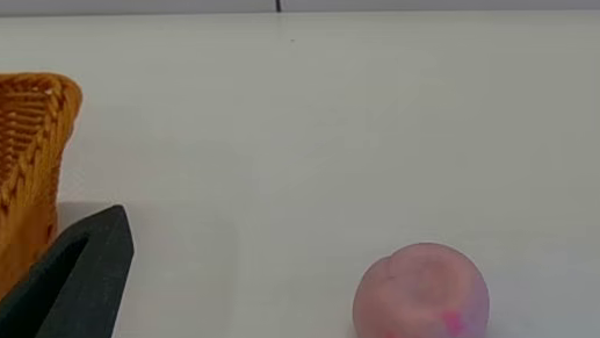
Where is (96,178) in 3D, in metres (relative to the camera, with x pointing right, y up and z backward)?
(-0.138, -0.008, -0.526)

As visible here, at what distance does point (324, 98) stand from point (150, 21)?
237 mm

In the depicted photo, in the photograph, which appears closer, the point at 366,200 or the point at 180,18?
the point at 366,200

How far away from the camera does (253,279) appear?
425mm

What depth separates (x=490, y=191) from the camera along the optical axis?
477mm

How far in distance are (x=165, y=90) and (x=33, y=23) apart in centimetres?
21.5

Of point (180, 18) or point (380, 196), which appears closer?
point (380, 196)

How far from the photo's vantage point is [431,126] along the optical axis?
548 millimetres

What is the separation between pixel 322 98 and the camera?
1.959 ft

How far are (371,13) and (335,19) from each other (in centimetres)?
3.6

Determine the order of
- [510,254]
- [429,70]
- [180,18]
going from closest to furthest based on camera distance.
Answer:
[510,254] < [429,70] < [180,18]

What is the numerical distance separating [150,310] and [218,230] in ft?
0.245

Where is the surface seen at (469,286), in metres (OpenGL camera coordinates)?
(0.078, -0.054, -0.338)

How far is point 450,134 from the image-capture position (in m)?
0.537

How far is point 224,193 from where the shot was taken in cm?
49.8

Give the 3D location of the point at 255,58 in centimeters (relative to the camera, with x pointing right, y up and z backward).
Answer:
(-3.6, 9.3, -66.5)

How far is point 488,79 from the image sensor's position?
1.975ft

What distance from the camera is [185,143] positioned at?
556 millimetres

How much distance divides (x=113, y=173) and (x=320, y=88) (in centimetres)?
17.9

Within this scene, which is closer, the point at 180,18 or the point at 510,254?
the point at 510,254

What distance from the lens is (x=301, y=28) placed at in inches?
27.88

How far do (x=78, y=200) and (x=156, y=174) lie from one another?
2.12 inches

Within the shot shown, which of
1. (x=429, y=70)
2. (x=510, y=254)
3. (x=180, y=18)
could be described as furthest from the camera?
(x=180, y=18)
